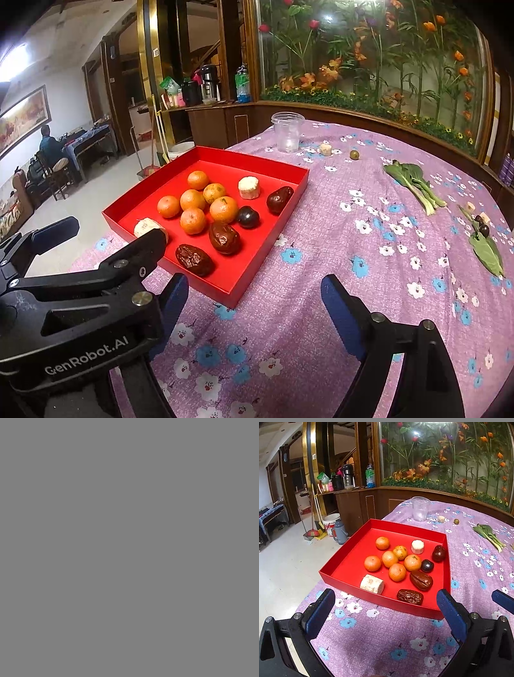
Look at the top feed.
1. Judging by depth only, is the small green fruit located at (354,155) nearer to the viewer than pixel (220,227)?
No.
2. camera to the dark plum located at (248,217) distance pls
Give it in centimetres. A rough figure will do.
About 24 centimetres.
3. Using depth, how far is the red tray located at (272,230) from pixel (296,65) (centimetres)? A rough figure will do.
About 143 centimetres.
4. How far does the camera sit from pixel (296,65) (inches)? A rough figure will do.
About 41 inches.
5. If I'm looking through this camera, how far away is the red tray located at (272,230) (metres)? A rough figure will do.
About 0.21 metres.
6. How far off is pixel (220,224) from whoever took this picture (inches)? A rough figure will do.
About 9 inches.
